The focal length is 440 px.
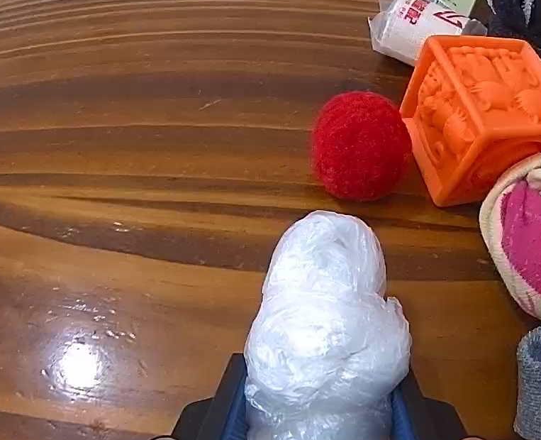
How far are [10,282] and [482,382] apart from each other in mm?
184

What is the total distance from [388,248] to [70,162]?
0.455 ft

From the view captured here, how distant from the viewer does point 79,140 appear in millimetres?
183

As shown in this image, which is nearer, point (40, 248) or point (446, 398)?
point (446, 398)

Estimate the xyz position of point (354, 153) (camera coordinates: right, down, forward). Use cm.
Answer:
(2.8, -2.2, 14.3)

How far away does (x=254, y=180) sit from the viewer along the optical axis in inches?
6.82

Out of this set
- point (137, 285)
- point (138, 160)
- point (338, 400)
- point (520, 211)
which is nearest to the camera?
point (338, 400)

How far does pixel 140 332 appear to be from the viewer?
0.144 metres

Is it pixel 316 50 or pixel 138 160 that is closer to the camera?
pixel 138 160

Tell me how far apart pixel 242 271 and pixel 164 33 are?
0.144 meters

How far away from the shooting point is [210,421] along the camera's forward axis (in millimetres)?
86

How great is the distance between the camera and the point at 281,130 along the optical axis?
18.5cm

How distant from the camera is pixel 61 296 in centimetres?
14.9

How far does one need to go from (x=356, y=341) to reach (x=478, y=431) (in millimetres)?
78

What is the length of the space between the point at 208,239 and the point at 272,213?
1.03 inches

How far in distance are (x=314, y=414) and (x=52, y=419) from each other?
98 mm

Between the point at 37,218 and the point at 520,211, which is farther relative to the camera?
the point at 37,218

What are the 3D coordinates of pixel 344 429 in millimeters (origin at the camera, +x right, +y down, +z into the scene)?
(16, 48, 90)

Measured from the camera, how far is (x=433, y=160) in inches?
6.23

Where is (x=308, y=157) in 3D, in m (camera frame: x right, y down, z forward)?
(0.016, -0.026, 0.179)

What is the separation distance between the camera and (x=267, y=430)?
96 mm

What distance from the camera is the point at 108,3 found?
23.5 centimetres

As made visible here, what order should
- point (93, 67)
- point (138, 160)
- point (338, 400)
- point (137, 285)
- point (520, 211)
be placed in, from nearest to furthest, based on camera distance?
point (338, 400)
point (520, 211)
point (137, 285)
point (138, 160)
point (93, 67)
